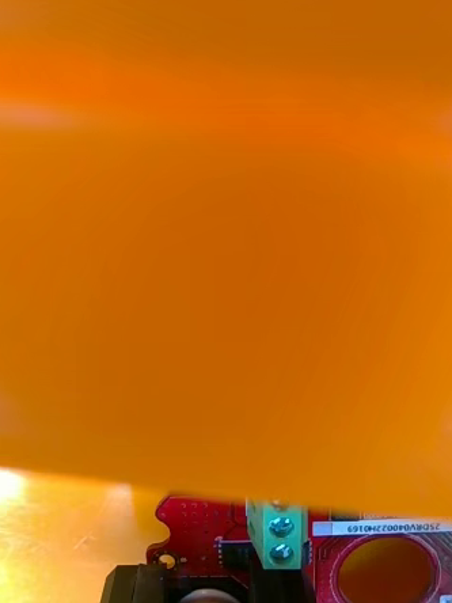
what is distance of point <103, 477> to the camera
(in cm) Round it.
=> Its depth is about 10 cm.
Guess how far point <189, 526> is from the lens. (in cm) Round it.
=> It's roughly 10 cm from the lens.
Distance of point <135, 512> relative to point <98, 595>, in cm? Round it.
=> Best guess: 3 cm.
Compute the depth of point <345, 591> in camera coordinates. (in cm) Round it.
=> Somewhere near 11 cm.
